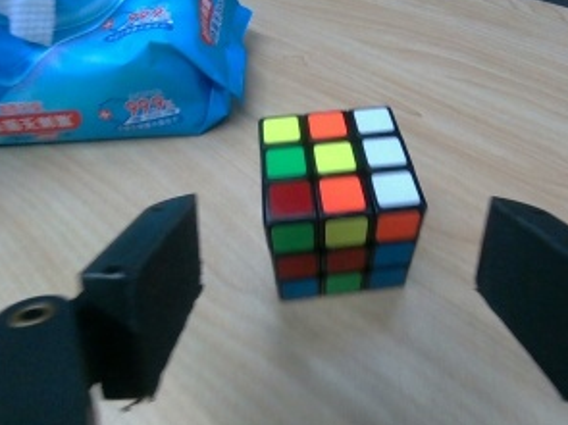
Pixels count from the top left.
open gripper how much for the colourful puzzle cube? Roughly 0.054 meters.
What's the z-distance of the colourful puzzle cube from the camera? Roughly 0.142 meters.
